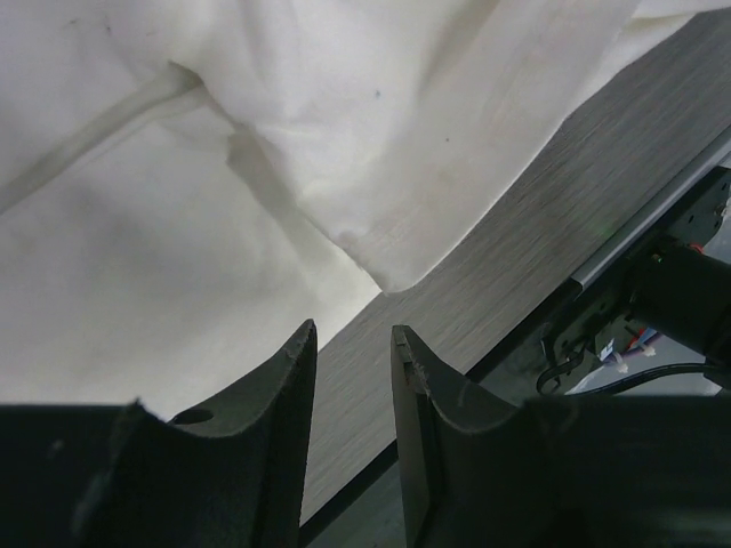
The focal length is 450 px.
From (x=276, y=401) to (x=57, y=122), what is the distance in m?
0.09

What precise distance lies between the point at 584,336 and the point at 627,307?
0.04 m

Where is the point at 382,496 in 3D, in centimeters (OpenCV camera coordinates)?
(1.0, 13.9, 28.2)

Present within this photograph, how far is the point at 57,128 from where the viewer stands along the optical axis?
109mm

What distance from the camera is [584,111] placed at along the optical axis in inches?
8.72

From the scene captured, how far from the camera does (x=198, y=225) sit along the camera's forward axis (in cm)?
14.0

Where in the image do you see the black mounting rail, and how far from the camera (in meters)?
(685, 219), 0.328 meters

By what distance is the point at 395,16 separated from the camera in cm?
14.2

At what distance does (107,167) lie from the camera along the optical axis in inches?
4.68

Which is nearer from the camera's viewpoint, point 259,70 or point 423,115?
point 259,70

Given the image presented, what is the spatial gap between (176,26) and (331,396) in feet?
0.53

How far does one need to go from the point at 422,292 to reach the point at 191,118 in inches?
5.11

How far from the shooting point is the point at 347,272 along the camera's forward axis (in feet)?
0.60

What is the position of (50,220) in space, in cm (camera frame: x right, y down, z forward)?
(-8.4, -1.5, 11.7)

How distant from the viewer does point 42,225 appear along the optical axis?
0.383ft

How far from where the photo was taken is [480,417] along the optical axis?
0.07 m

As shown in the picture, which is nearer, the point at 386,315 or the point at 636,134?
the point at 386,315

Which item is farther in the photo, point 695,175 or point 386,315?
point 695,175
